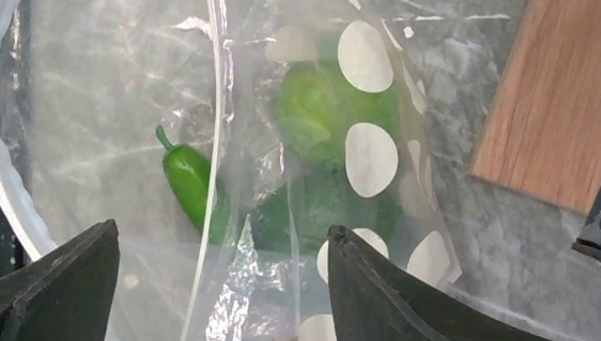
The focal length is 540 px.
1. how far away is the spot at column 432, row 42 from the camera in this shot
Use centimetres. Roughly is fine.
roughly 35 cm
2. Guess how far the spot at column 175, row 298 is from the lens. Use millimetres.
roughly 351 mm
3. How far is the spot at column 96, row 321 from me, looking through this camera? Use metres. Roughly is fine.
roughly 0.12 m
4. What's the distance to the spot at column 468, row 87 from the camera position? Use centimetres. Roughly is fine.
roughly 35 cm
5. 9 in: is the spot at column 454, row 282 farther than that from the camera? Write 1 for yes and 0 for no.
1
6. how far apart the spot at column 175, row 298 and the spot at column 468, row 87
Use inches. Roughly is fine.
roughly 9 in
